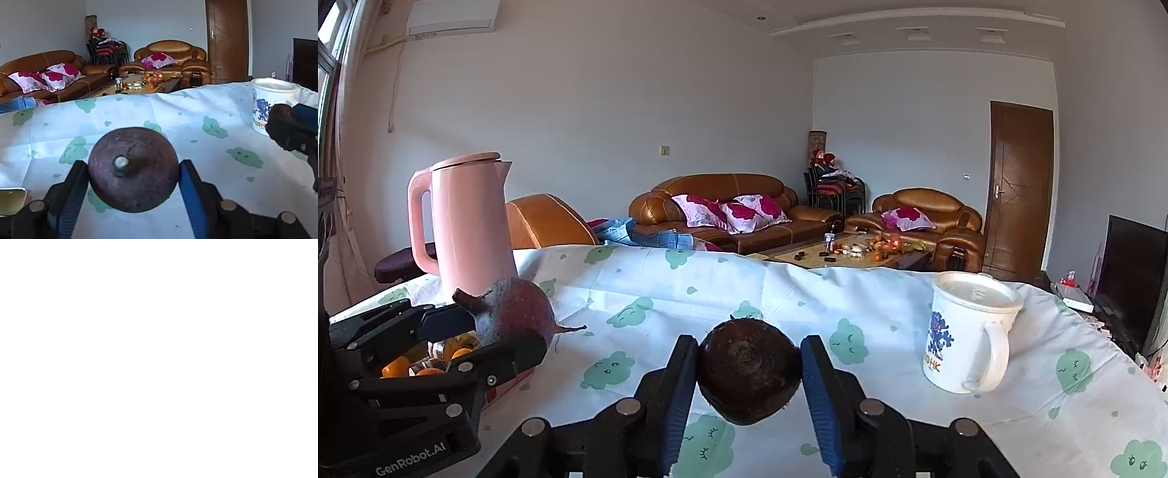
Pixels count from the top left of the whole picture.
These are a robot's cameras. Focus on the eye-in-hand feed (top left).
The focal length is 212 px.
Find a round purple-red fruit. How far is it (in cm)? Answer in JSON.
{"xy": [133, 168], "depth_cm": 9.7}
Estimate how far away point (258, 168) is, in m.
0.261
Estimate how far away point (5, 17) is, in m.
2.420
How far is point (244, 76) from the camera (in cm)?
393.3
